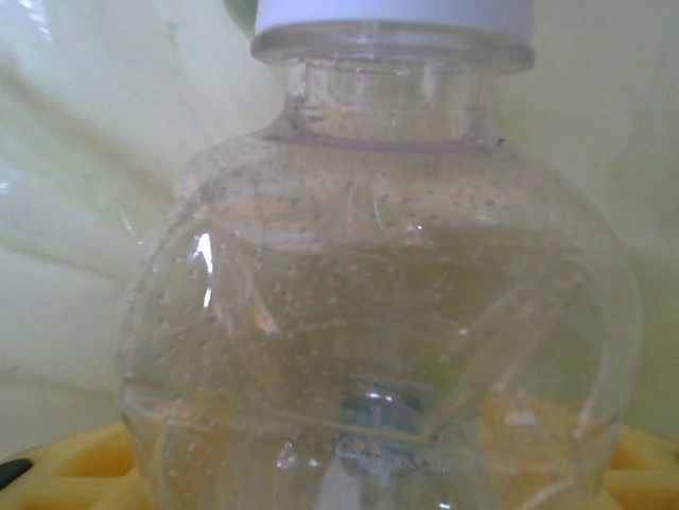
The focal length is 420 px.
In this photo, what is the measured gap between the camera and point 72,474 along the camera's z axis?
0.06m

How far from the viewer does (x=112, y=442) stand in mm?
72

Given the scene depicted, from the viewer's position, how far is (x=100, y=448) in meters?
0.07
